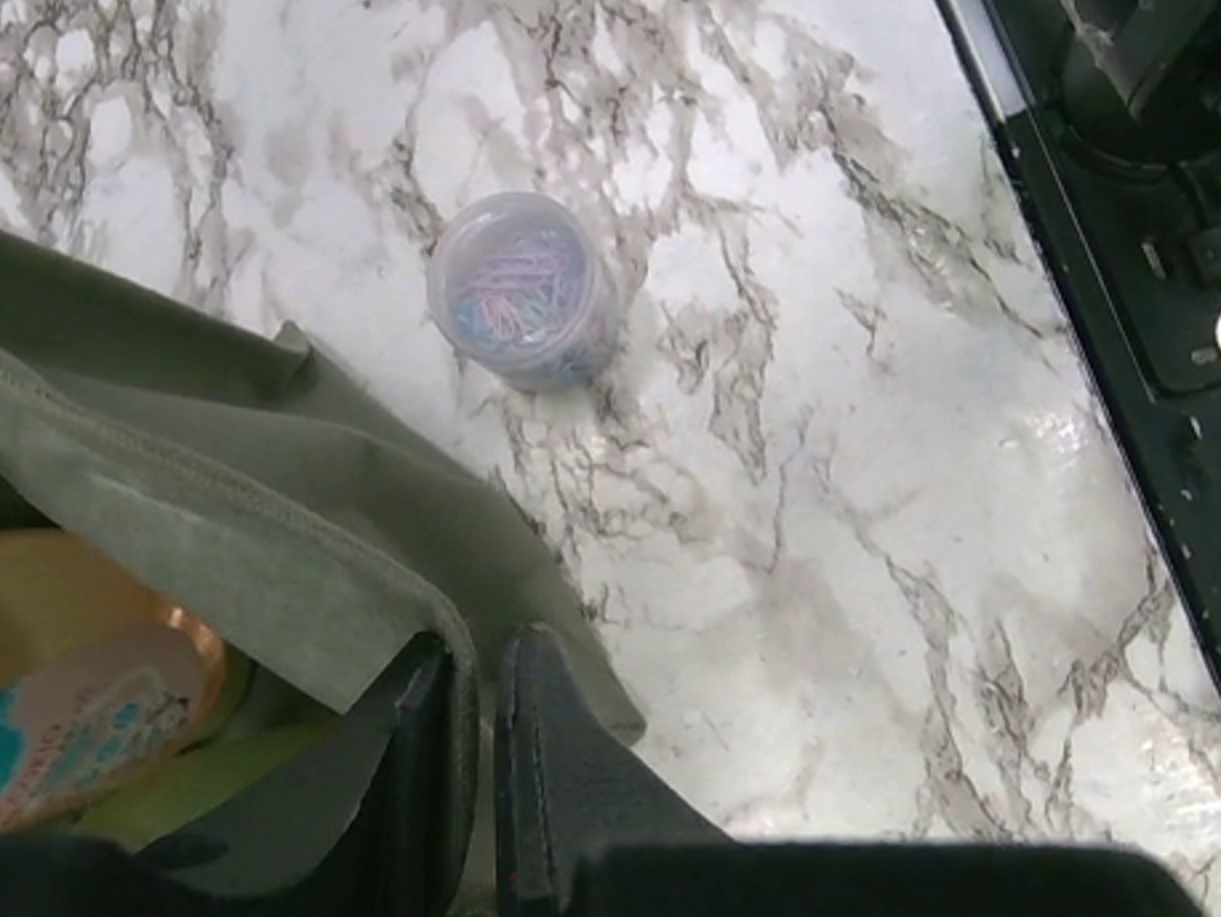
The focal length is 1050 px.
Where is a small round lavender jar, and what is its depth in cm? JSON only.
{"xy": [521, 283], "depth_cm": 35.4}
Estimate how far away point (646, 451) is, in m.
0.388
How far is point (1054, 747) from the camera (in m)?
0.343
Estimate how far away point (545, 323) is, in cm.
35.1
